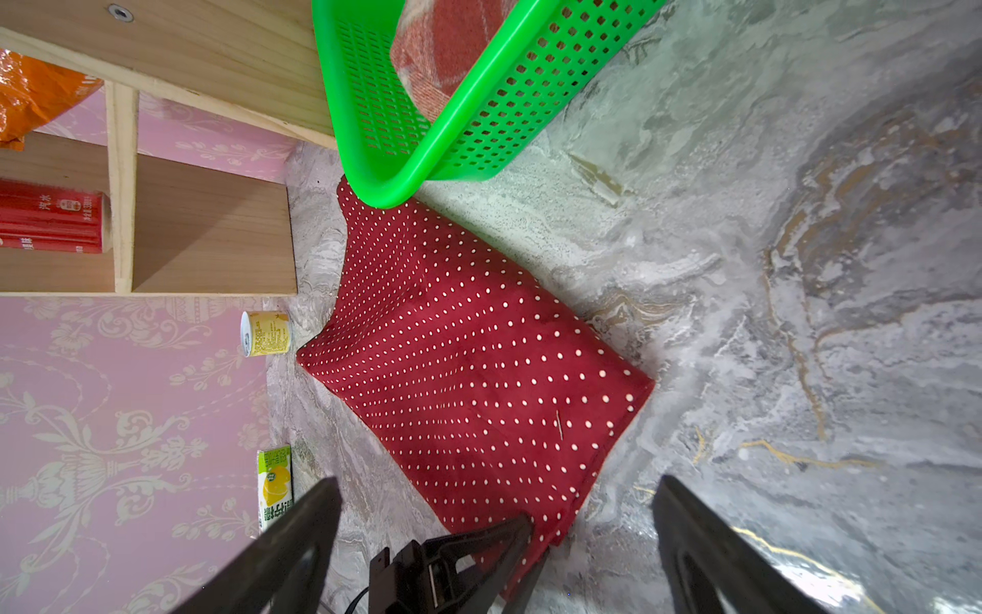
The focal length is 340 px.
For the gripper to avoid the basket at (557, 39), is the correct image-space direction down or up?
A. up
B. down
B
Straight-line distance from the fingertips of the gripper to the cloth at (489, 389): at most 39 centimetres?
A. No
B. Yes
B
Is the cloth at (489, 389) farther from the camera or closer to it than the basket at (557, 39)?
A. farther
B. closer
A
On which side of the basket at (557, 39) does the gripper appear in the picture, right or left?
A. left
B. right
A
